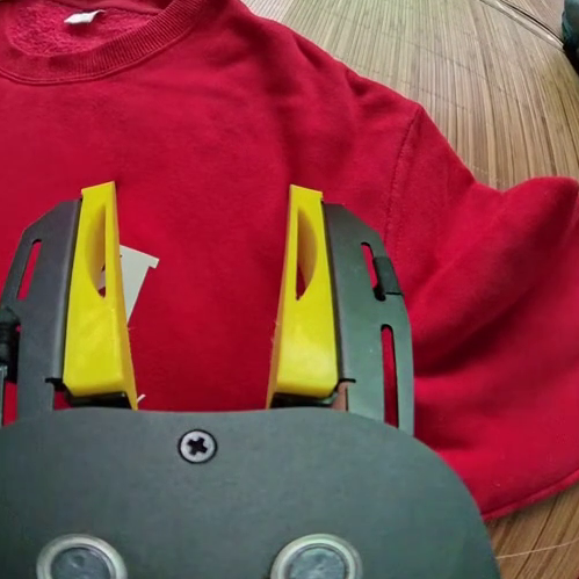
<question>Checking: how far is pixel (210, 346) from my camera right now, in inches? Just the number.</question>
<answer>5.2</answer>
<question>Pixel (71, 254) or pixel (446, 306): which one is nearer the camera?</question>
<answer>pixel (71, 254)</answer>
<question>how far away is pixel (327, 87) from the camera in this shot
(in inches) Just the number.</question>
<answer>6.8</answer>
